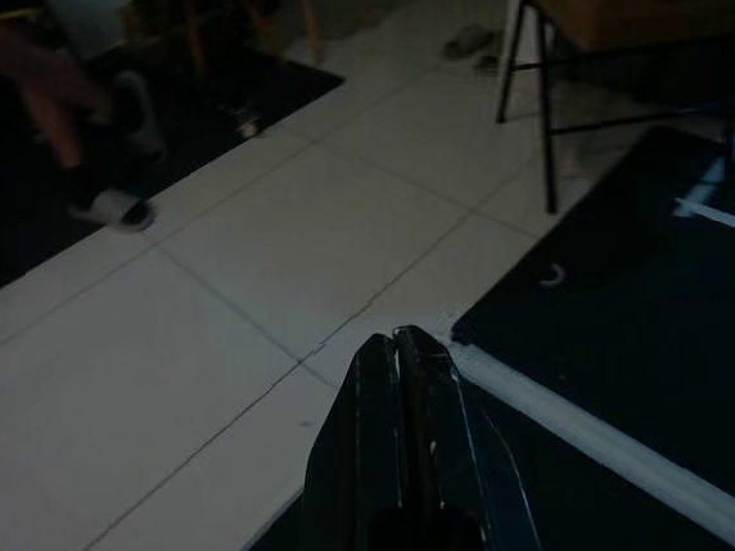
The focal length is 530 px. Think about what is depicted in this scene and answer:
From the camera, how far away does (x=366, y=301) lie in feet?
3.482

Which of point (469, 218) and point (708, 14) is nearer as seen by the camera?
point (708, 14)

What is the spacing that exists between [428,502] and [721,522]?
0.825 m

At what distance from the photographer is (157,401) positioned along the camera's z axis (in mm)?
966

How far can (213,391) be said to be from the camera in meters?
0.964

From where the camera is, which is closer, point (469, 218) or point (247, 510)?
point (247, 510)

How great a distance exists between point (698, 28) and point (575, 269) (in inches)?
17.39

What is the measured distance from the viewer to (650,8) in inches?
32.85

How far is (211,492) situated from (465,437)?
875mm

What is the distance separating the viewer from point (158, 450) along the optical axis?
2.946 feet

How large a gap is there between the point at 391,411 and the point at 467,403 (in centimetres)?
1.2

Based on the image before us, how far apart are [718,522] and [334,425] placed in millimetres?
821

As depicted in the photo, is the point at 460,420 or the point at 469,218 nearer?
the point at 460,420

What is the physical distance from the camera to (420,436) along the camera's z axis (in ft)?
0.236

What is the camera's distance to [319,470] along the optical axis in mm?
74

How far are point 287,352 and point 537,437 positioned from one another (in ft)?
1.541

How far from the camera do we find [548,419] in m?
0.815

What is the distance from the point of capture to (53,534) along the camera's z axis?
0.826 metres

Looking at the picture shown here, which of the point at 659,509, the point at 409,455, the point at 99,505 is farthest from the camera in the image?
the point at 99,505

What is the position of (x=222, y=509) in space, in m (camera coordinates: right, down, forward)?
(-0.228, 0.368, 0.817)

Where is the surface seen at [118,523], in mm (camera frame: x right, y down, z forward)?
(-398, 397, 825)

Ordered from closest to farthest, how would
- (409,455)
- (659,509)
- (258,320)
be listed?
(409,455) < (659,509) < (258,320)

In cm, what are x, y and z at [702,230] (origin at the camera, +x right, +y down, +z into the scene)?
(66.5, -8.9, 105.3)
